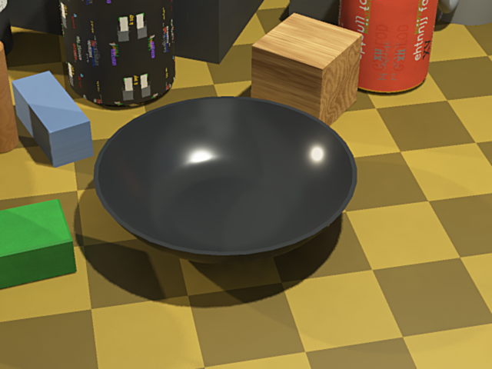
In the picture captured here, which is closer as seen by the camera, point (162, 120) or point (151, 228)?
point (151, 228)

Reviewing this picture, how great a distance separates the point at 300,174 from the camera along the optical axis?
665mm

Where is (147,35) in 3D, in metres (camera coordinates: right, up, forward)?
(-0.072, 0.108, 0.716)

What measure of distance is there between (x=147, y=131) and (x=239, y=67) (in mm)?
153

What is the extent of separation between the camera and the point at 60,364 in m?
0.55

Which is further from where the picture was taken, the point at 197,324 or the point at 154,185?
the point at 154,185

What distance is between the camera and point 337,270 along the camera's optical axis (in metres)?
0.61

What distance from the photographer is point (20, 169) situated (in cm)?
68.8

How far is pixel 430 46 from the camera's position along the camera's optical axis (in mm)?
761

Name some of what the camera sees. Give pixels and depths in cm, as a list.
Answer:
- bowl (225, 178): 67.5 cm

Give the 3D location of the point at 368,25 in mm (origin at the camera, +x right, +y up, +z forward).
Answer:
(91, 118, 733)

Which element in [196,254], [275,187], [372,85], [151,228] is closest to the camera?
[196,254]

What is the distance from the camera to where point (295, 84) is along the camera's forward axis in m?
0.71

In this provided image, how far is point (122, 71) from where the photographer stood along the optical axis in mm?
725

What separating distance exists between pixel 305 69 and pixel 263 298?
18.6 cm

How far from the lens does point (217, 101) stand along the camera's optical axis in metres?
0.69

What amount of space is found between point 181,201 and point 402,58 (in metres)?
0.21

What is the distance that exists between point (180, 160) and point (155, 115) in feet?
0.12
